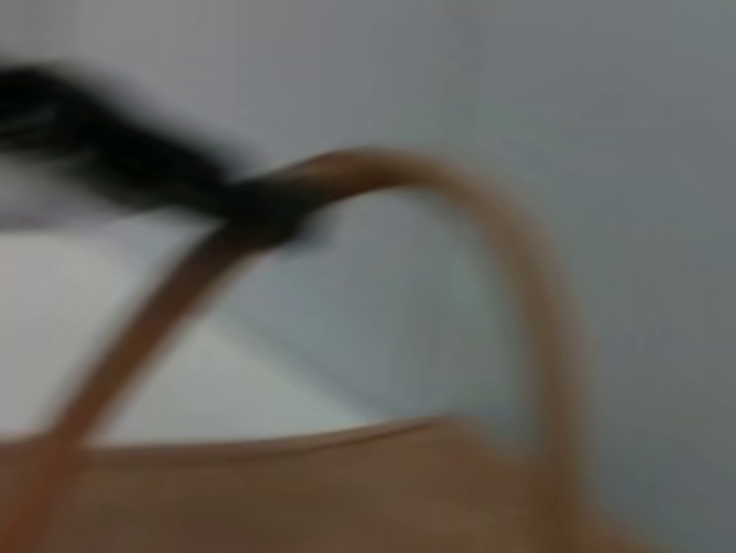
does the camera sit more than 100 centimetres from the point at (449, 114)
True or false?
False
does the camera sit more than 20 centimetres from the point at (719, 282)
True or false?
True
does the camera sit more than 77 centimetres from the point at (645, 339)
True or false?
False
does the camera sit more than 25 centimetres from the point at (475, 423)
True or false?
True
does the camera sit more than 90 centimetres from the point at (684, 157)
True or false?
False
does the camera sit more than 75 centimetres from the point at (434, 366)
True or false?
False
